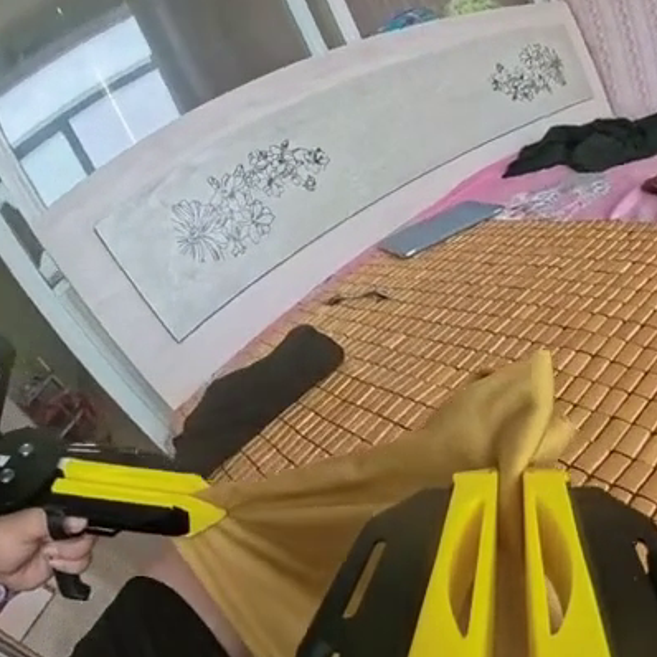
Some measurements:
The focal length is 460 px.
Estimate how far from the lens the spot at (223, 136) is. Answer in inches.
~42.3 inches
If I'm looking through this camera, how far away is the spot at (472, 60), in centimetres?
~131.6 centimetres
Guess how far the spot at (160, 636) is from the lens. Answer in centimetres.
~38.5 centimetres
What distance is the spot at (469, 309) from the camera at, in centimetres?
~69.6 centimetres
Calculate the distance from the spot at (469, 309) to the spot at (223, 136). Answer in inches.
~28.6 inches
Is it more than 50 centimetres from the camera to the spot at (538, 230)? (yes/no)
yes
